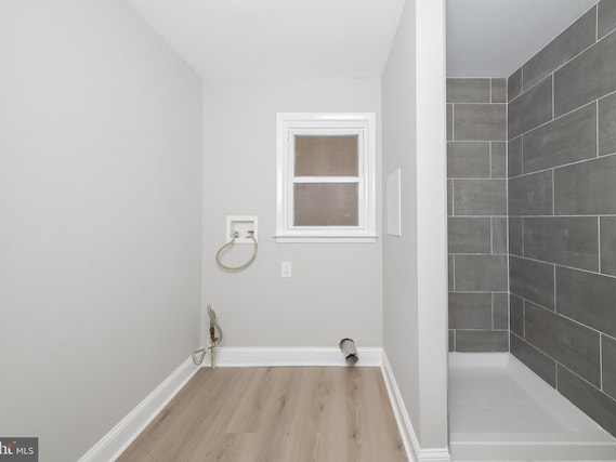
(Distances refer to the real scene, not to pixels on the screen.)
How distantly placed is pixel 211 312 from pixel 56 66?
5.95 ft

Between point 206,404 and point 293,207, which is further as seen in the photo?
point 293,207

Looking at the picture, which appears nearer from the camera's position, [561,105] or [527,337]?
[561,105]

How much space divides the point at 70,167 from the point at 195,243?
1184 millimetres

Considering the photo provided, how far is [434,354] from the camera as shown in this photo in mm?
1370

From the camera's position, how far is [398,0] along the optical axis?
1621 millimetres

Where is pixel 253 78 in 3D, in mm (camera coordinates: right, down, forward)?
(-455, -1288, 2487)

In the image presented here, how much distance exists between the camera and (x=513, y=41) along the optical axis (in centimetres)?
194

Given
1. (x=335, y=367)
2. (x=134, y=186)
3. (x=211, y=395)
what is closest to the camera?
(x=134, y=186)

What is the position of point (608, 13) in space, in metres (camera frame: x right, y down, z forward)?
(1.54, -1.11, 1.49)

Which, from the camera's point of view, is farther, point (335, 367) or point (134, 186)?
point (335, 367)

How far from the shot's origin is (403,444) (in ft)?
5.19

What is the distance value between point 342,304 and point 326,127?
151 centimetres

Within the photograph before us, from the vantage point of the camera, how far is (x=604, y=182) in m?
1.52

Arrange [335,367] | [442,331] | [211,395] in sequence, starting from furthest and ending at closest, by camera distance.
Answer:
1. [335,367]
2. [211,395]
3. [442,331]

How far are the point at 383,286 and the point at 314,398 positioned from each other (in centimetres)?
99

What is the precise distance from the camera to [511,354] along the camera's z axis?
2363 mm

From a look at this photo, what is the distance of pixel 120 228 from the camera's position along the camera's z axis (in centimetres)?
160

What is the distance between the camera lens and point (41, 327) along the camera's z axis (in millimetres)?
1171

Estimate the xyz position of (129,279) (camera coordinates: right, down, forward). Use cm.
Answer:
(-100, 27, 166)

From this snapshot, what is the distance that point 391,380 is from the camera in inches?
81.8

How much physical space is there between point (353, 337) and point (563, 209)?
5.62 feet

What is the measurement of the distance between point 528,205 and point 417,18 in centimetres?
154
